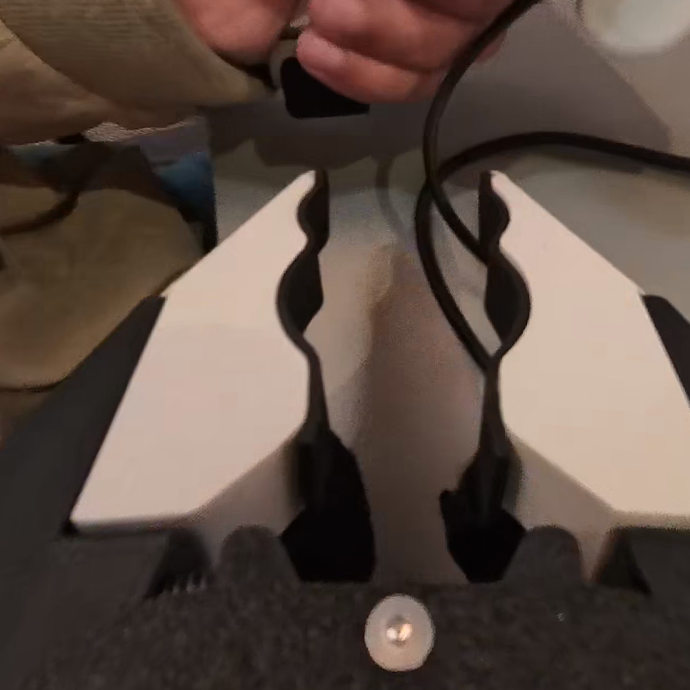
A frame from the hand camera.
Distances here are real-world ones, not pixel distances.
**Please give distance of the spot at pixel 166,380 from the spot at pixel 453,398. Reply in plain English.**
roughly 98 millimetres

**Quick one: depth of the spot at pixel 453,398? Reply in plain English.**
Somewhere near 165 millimetres.

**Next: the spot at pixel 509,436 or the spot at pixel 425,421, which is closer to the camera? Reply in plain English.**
Going with the spot at pixel 509,436.

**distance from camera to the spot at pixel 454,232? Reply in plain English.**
About 169 millimetres from the camera.

